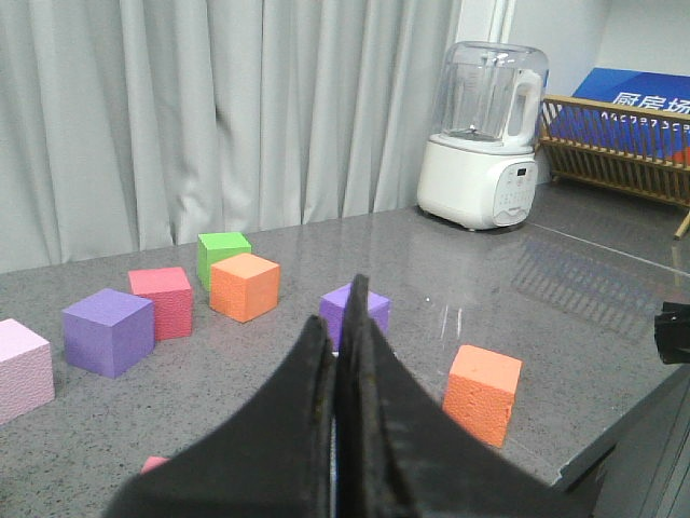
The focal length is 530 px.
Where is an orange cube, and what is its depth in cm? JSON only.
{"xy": [482, 380], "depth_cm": 47.9}
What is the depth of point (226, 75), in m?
0.837
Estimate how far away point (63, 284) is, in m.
0.699
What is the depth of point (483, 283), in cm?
84.6
